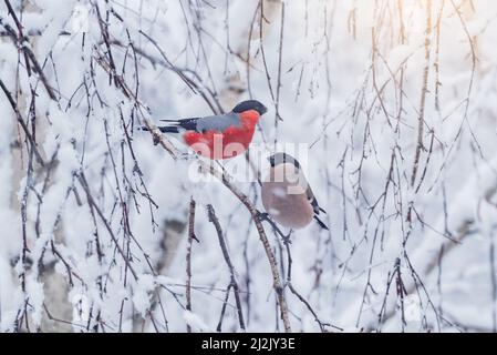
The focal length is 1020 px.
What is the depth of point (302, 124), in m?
1.716
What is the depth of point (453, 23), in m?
1.585
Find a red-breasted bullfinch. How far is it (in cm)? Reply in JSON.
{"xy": [219, 130], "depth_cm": 131.6}
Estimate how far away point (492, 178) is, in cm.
167.2
